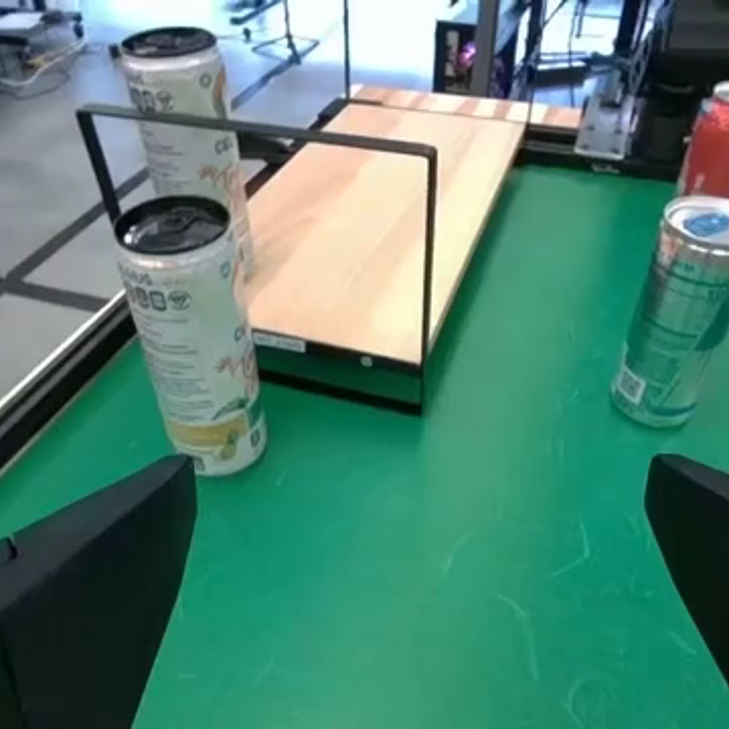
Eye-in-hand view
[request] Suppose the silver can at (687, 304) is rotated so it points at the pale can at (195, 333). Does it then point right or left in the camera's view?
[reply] Left
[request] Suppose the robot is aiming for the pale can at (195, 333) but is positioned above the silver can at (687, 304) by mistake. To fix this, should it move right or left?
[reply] Left
